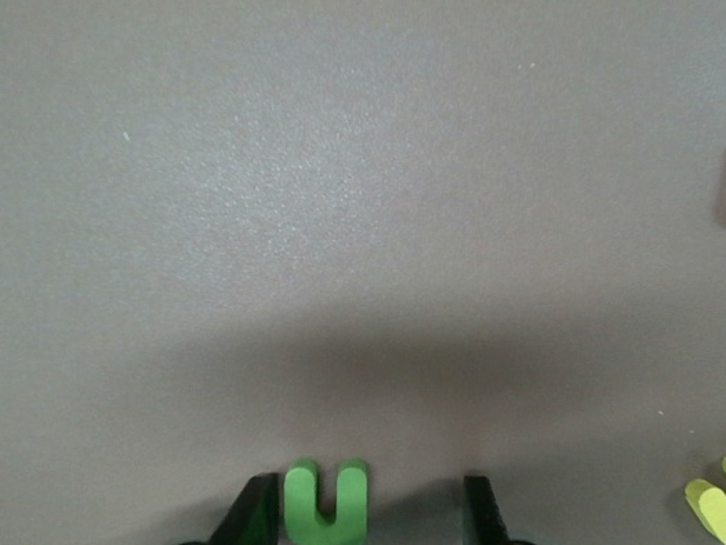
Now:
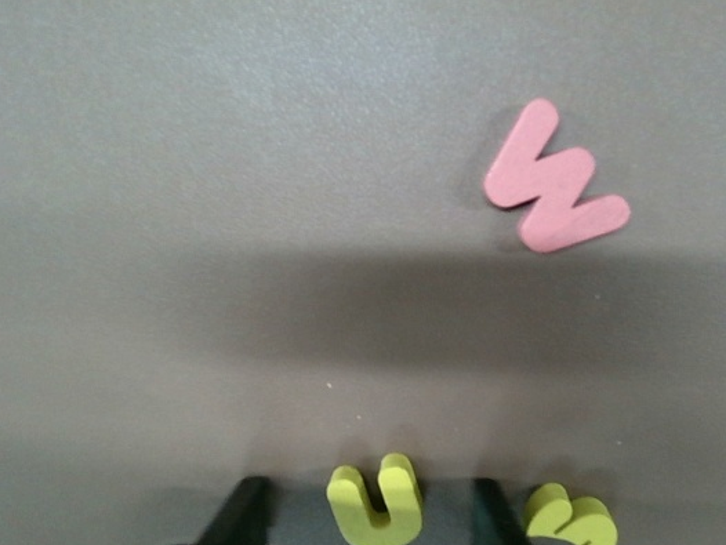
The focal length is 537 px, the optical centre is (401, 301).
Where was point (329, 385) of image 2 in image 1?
[658, 412]
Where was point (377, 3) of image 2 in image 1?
[618, 94]
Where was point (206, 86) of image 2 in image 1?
[501, 194]
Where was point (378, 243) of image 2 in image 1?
[668, 277]
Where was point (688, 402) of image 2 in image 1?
out of view
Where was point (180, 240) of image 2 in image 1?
[506, 328]
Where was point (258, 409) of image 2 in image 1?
[604, 454]
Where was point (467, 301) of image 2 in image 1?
out of view
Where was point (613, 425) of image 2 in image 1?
out of view
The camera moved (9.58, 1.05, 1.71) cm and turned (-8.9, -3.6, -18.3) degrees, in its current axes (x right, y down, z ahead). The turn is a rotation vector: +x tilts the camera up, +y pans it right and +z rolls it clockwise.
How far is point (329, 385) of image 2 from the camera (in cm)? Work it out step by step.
In image 1: (658, 412)
Lens distortion: small
Corrected for the turn = (658, 412) rotated by (8.9, 3.6, 18.3) degrees = (656, 410)
Disparity in x = 656 - 329 = 327 px
Pixels from centre = 656 - 401 = 255 px
Depth = (focal length * move right - pixels from centre * move ahead) / disparity = (537 * 9.58 - 255 * 1.71) / 327 = (5144.46 - 436.05) / 327 = 4708.41 / 327 = 14.4 cm
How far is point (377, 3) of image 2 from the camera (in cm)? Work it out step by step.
In image 1: (618, 94)
Lens distortion: small
Corrected for the turn = (618, 94) rotated by (8.9, 3.6, 18.3) degrees = (748, 79)
Disparity in x = 748 - 377 = 371 px
Pixels from centre = 748 - 401 = 347 px
Depth = (focal length * move right - pixels from centre * move ahead) / disparity = (537 * 9.58 - 347 * 1.71) / 371 = (5144.46 - 593.37) / 371 = 4551.09 / 371 = 12.3 cm
